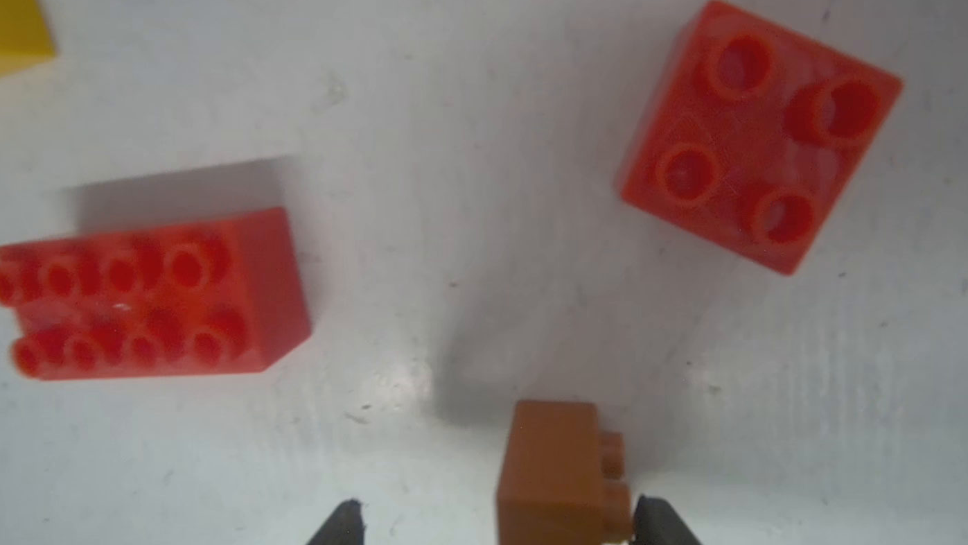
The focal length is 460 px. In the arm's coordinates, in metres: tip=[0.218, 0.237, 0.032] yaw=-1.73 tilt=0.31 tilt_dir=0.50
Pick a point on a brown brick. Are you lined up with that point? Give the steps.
Brown brick: pixel (551, 528)
Where the gripper would land: (488, 517)
Gap right in the picture ≈ 0.012 m
Gap up in the picture ≈ 0.008 m (measured parallel to the ground, though from here the point appears below the landing spot)
Picture right, in the arm's axes = (cos(yaw), sin(yaw)) = (cos(-1.73), sin(-1.73)) = (-0.159, -0.987)
Picture up, in the arm's axes = (-sin(yaw), cos(yaw)) = (0.987, -0.159)
Move = gap right × picture right + gap up × picture up = 0.012 × (-0.159, -0.987) + 0.008 × (0.987, -0.159) = (0.006, -0.013) m
Goal = tip + move = (0.218, 0.237) + (0.006, -0.013) = (0.224, 0.224) m
Length of the move = √(0.006² + (-0.013)²) = 0.014 m
Lined up (within 0.02 m)? 0.014 < 0.02, so yes
